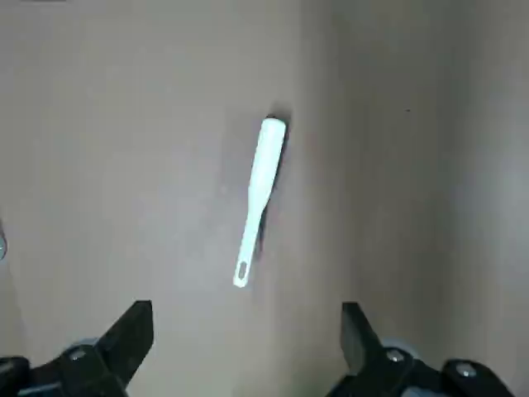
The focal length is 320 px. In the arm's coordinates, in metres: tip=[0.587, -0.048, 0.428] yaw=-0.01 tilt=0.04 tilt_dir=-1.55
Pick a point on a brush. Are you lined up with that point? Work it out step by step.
Brush: at (259, 193)
Where the gripper would land: (264, 194)
Gap right in the image ≈ -0.009 m
Gap up in the image ≈ 0.001 m
Image right, in the arm's axes = (cos(yaw), sin(yaw)) = (cos(-0.01), sin(-0.01)) = (1.000, -0.010)
Image up, in the arm's axes = (-sin(yaw), cos(yaw)) = (0.010, 1.000)
Move = gap right × image right + gap up × image up = -0.009 × (1.000, -0.010) + 0.001 × (0.010, 1.000) = (-0.009, 0.001) m
Target = tip + move = (0.587, -0.048) + (-0.009, 0.001) = (0.578, -0.047) m
Distance to move = √((-0.009)² + 0.001²) = 0.009 m
Lined up (within 0.02 m)? 0.009 < 0.02, so yes
